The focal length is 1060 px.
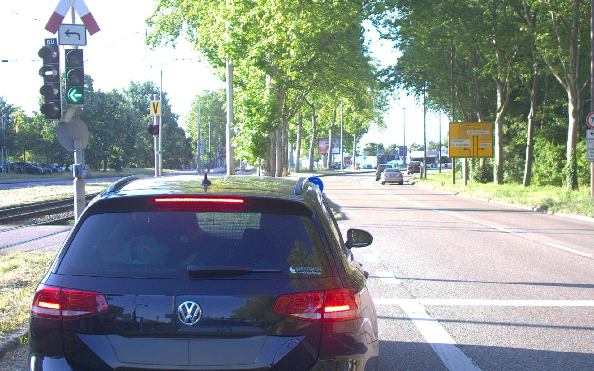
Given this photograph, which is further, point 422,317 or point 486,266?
point 486,266

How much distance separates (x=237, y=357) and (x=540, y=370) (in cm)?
400

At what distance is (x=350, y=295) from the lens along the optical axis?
4.73 m

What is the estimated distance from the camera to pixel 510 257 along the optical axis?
18.0m

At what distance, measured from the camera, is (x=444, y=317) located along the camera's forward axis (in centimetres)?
1063

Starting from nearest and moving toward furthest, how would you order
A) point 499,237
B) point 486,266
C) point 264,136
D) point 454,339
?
point 454,339 < point 486,266 < point 499,237 < point 264,136

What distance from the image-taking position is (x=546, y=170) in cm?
7543

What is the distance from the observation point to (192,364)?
4.78 m

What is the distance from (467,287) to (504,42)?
61.7m

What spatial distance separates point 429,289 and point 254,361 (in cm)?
868

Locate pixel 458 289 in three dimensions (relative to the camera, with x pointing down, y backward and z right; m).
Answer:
(1.32, -13.06, 2.01)

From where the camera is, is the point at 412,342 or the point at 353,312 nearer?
the point at 353,312

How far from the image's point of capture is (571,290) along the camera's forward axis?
13.3 metres

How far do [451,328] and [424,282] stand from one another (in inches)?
149

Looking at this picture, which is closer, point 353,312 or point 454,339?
point 353,312

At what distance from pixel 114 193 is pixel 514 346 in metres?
4.74

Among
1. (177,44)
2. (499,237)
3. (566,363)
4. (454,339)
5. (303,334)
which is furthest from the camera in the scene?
(177,44)

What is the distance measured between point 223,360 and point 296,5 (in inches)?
1177

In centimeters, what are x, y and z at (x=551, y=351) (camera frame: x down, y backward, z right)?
(142, -892, 216)

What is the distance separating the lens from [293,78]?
50.8m

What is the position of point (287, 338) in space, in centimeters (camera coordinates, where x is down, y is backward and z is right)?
(69, -472, -3)

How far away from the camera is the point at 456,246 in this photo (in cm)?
2020

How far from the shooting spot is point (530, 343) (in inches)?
365
